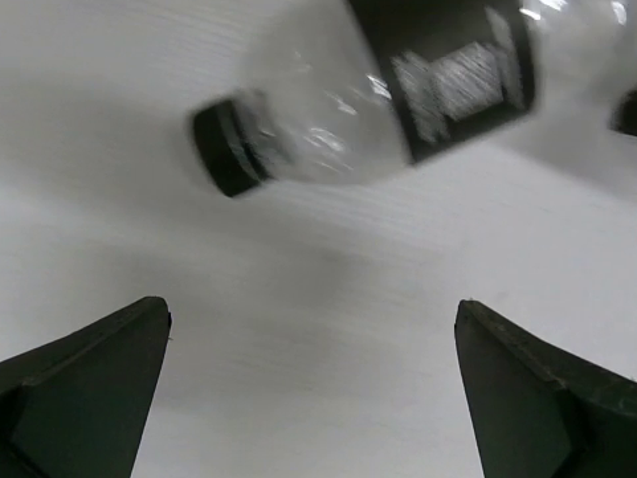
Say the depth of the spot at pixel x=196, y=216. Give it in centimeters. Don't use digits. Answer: Twenty-one centimetres
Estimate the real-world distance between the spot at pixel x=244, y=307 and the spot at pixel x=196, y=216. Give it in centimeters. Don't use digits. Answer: Five centimetres
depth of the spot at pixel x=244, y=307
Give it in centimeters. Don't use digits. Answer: Twenty-three centimetres
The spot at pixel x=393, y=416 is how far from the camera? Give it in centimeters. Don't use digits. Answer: Twenty-six centimetres
